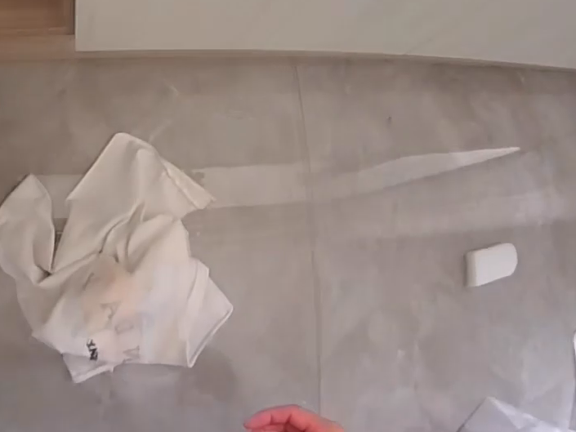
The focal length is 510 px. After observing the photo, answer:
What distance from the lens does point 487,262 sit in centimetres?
70.9

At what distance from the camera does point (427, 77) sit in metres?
0.715

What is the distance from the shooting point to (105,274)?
19.33 inches

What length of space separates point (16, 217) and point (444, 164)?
22.99 inches

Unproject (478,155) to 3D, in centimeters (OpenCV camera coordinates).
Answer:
(30.9, -8.2, 76.0)

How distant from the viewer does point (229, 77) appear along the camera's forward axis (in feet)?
1.964

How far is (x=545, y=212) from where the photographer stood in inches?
32.59

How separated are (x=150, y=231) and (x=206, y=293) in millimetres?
100

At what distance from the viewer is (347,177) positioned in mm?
649

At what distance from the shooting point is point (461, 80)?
0.750m

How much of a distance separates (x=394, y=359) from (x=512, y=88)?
490 mm

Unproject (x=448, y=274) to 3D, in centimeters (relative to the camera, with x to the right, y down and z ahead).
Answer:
(24.3, 9.0, 72.1)

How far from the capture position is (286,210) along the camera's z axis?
614 mm

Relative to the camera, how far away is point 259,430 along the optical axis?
1.438ft

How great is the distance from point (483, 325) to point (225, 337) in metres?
0.420

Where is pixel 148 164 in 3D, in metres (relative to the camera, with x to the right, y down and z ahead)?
(-0.153, -0.057, 0.538)
